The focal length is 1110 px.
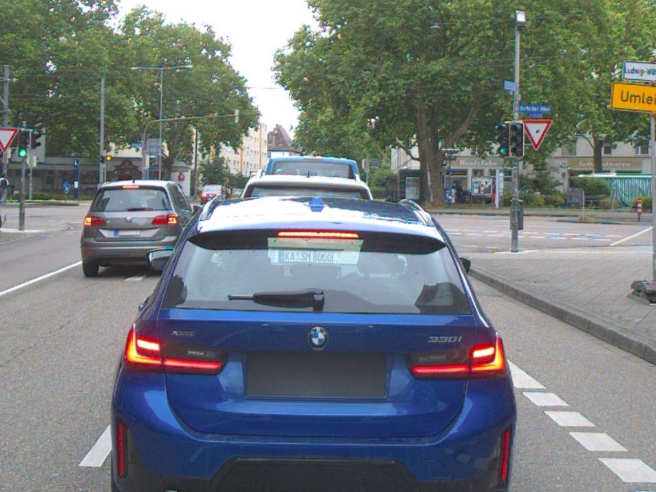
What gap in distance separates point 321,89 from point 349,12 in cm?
558

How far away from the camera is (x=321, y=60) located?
7299cm

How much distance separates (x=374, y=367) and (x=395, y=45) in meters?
75.4

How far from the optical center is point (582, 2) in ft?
234

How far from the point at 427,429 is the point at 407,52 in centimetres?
7158

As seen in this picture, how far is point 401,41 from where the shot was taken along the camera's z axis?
2846 inches

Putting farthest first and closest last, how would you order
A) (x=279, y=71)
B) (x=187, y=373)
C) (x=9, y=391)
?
(x=279, y=71) > (x=9, y=391) > (x=187, y=373)

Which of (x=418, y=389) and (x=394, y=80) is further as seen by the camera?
(x=394, y=80)

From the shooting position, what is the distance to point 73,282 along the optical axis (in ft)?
58.9

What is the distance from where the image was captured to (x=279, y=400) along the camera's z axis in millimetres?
4318

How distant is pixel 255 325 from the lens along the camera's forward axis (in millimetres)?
4316

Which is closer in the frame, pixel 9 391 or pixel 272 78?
pixel 9 391

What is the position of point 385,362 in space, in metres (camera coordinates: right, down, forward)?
(0.22, 0.43, 4.31)

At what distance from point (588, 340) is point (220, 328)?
8.05m

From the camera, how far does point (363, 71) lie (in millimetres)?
69112

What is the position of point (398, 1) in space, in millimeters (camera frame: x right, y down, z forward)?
(4381, -14360, 67973)

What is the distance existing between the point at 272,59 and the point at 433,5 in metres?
11.3

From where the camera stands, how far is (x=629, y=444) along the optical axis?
6851 millimetres

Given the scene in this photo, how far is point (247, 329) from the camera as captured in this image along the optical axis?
4309mm

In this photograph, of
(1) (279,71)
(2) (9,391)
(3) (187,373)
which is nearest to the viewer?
(3) (187,373)

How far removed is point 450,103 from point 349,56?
25.1 feet

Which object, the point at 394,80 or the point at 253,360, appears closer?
the point at 253,360

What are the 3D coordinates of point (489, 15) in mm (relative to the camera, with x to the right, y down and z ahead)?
(9758, -13244, 66385)
